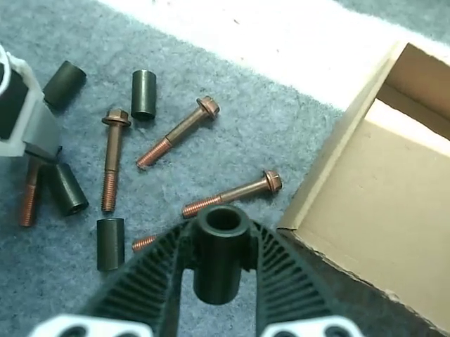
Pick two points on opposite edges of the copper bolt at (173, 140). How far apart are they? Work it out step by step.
Physical size ≈ 6.9 cm
Edge pixels: (149, 165), (214, 100)
Apparent size = √((214 − 149)² + (165 − 100)²) = 92 px
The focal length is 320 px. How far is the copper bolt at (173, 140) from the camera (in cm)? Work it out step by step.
Depth = focal length × physical size ÷ apparent size = 320 × 6.9 ÷ 92 = 24.0 cm
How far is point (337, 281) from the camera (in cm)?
23.0
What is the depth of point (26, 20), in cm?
26.0
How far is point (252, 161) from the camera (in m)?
0.245
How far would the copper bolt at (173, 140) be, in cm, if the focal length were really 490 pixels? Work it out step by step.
Depth = focal length × physical size ÷ apparent size = 490 × 6.9 ÷ 92 = 36.8 cm
